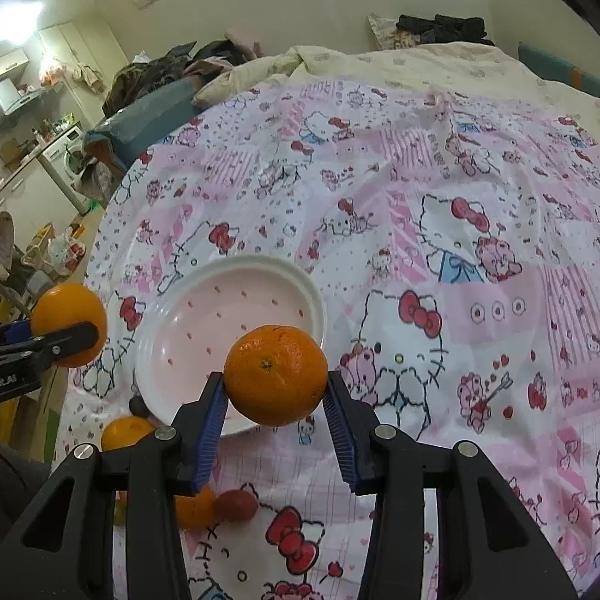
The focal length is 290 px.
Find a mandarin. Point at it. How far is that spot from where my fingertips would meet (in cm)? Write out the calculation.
Where the fingertips would meet: at (277, 385), depth: about 12.9 cm
Mandarin: at (275, 374), depth: about 10.1 cm
Forward = object depth - fingertip depth = 10.1 - 12.9 = -2.8 cm
Right of the fingertips: about -0.1 cm
Down from the fingertips: about -1.2 cm
Total distance = sqrt(forward^2 + right^2 + down^2) = sqrt((-2.8)^2 + (-0.1)^2 + (-1.2)^2) = 3.0 cm
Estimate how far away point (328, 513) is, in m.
0.162
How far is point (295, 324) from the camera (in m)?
0.271
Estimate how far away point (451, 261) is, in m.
0.241
